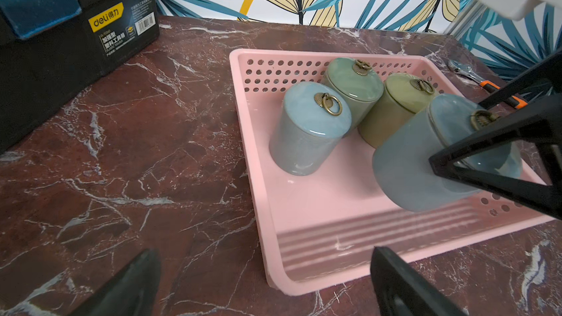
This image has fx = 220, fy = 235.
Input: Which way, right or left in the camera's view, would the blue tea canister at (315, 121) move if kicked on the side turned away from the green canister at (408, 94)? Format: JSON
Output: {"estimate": "right"}
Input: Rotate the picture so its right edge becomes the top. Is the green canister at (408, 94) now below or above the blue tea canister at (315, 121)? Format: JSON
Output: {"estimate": "above"}
